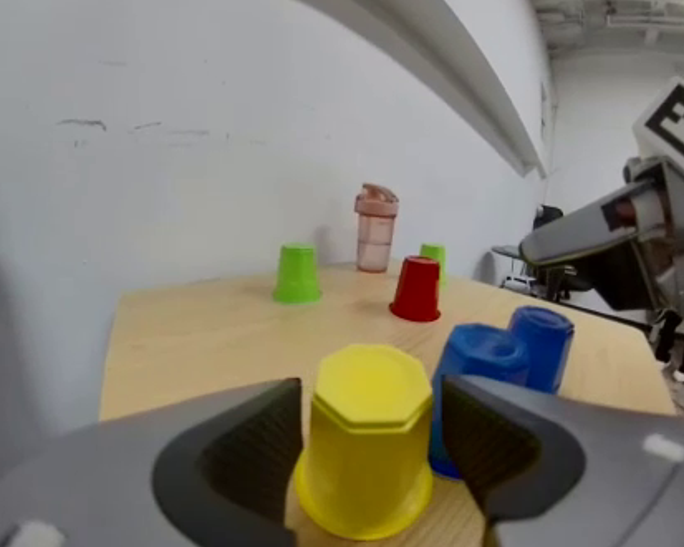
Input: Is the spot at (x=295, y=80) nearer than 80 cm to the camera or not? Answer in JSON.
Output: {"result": true}
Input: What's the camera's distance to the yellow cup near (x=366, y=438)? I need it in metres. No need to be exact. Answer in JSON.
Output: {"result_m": 0.07}
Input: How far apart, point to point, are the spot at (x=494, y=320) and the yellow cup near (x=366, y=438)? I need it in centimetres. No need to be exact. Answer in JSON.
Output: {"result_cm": 32}
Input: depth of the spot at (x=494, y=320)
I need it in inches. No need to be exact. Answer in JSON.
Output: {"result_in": 12}
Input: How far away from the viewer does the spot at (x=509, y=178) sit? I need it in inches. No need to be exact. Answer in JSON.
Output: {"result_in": 58}
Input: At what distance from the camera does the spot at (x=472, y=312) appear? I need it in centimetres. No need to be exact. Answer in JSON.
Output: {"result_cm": 34}
